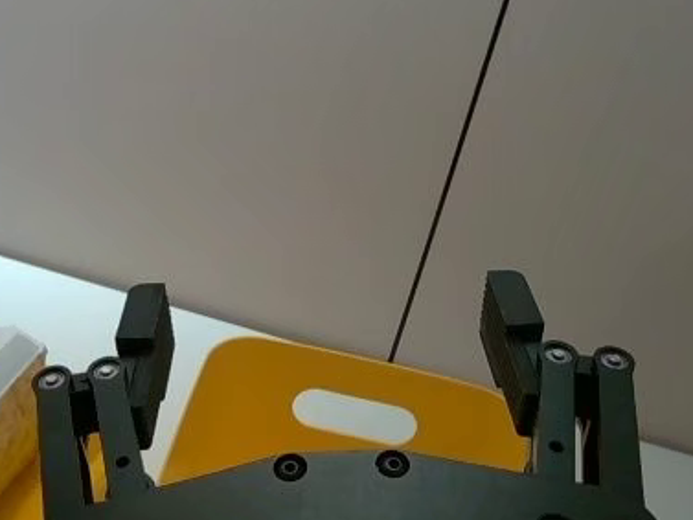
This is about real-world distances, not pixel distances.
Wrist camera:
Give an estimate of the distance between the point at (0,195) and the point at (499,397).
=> About 47.2 cm apart.
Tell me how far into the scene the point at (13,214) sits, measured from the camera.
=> 65.0 cm or so.
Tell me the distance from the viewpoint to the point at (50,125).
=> Roughly 60.1 cm from the viewpoint.
